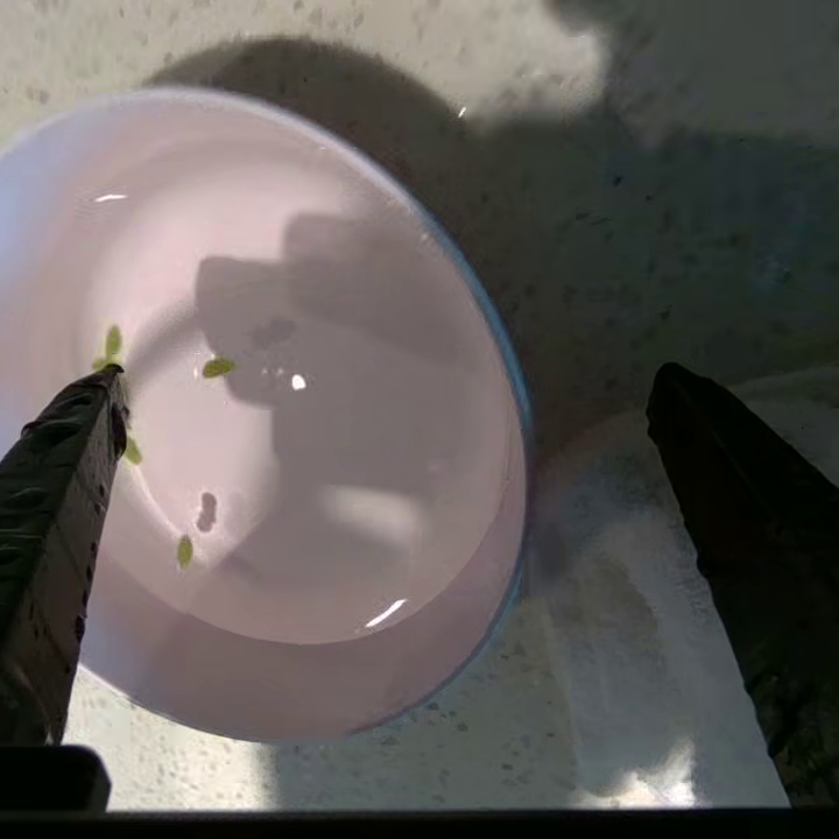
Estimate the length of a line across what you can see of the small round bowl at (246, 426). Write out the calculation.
Real size ≈ 12.6 cm
Endpoints: (18, 141), (447, 677)
Apparent size = √((447 − 18)² + (677 − 141)²) = 687 px
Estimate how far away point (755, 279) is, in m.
0.133
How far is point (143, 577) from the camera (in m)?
0.185
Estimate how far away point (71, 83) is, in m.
0.164
